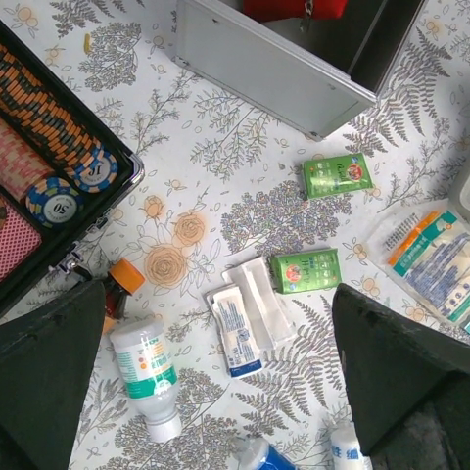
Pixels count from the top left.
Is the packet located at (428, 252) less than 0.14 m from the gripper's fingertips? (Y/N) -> N
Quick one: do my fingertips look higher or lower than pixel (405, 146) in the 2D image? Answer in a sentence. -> In the 2D image, the fingertips appear lower than pixel (405, 146).
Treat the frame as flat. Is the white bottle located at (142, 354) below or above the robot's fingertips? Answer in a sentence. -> In the frame, the white bottle located at (142, 354) is below the robot's fingertips.
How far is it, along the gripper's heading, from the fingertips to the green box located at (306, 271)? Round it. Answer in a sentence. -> The green box located at (306, 271) is 0.15 m ahead.
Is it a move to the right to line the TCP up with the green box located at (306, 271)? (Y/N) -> Y
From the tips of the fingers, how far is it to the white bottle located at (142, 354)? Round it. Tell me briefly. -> Approximately 0.22 m.
